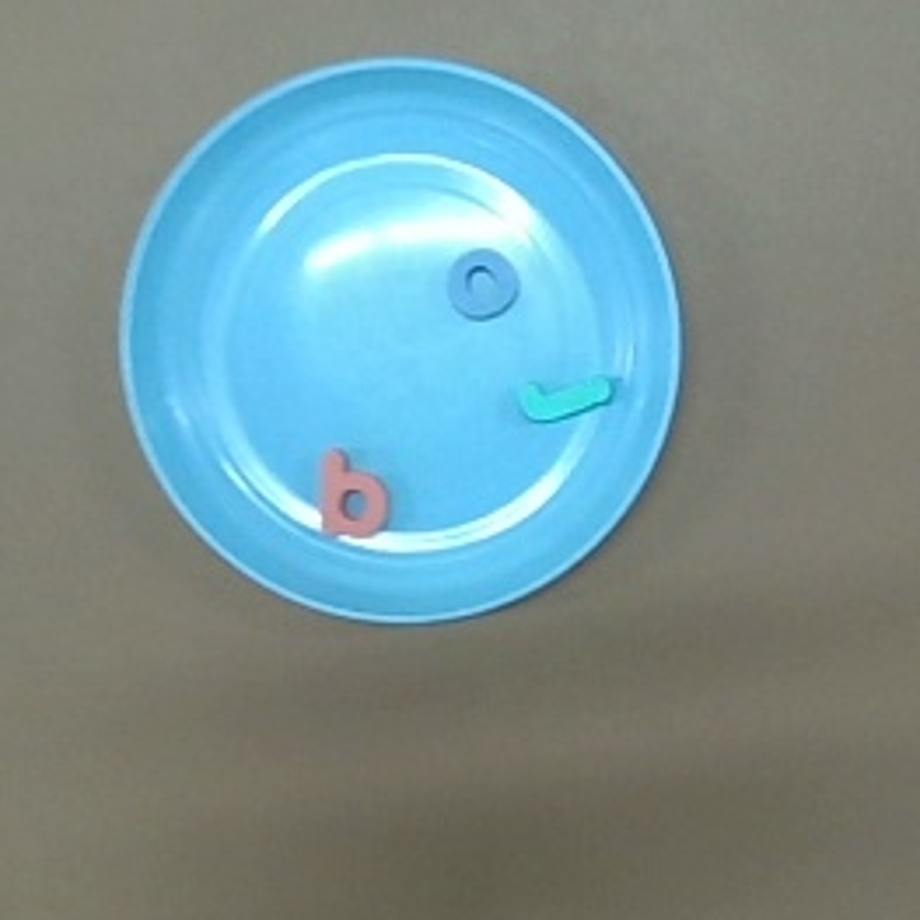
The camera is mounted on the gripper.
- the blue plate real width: 19.8 centimetres
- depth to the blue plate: 49.6 centimetres
